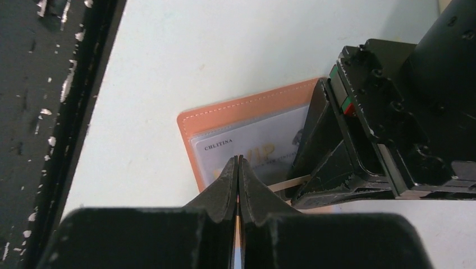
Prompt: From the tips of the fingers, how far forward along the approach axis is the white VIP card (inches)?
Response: 0.8 inches more.

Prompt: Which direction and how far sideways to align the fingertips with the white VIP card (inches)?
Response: My estimate is 0.7 inches right.

